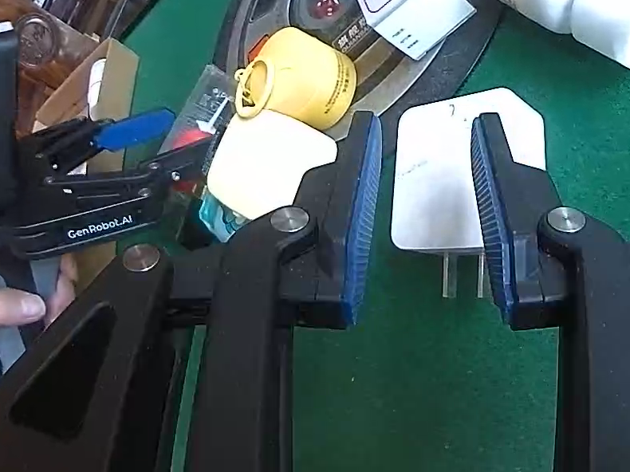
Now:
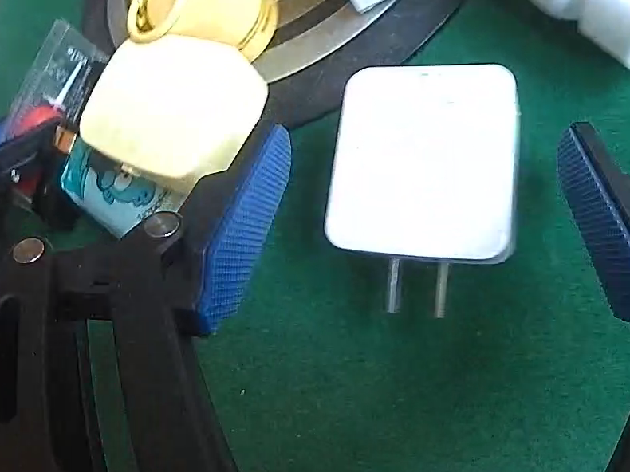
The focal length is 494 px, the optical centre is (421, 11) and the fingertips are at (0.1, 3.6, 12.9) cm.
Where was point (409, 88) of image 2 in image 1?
[441, 116]
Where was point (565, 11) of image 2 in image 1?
[560, 28]
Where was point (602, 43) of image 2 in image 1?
[596, 49]
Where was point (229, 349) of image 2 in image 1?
[347, 340]
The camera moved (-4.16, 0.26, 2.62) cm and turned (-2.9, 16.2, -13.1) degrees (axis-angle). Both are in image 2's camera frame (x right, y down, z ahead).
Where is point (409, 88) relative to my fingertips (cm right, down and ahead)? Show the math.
Match in image 1: (441, 116)
Lens distortion: small
Corrected for the turn = (441, 116) rotated by (2.9, -16.2, 13.1) degrees = (278, 79)
Shift in x = 278 − 409 = -131 px
Pixels from centre = 278 − 421 = -143 px
Depth = (focal length × move right − pixels from centre × move ahead) / shift = (494 × (-4.16) − (-143) × 2.62) / (-131) = (-2055.04 − (-374.66)) / (-131) = -1680.38 / (-131) = 12.8 cm
Right of the camera = (x − centre x) × depth / focal length = (409 − 421) × 12.8 / 494 = -0.3 cm
Down from the camera = (y − centre y) × depth / focal length = (88 − 11) × 12.8 / 494 = 2.0 cm
From the fingertips = (right, down, depth) − fingertips = (-0.3, 2.0, 12.8) − (0.1, 3.6, 12.9) = (-0.4, -1.6, -0.1) cm
Between the fingers? maybe
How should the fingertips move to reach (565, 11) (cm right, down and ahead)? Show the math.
Match in image 1: (560, 28)
Lens distortion: small
Corrected for the turn = (560, 28) rotated by (2.9, -16.2, 13.1) degrees = (414, 17)
Shift in x = 414 − 565 = -151 px
Pixels from centre = 414 − 421 = -7 px
Depth = (focal length × move right − pixels from centre × move ahead) / shift = (494 × (-4.16) − (-7) × 2.62) / (-151) = (-2055.04 − (-18.34)) / (-151) = -2036.7 / (-151) = 13.5 cm
Right of the camera ≈ 4.1 cm
Down from the camera ≈ 0.0 cm
From the fingertips = (right, down, depth) − fingertips = (4.1, 0.0, 13.5) − (0.1, 3.6, 12.9) = (4.0, -3.6, 0.6) cm
Between the fingers? no
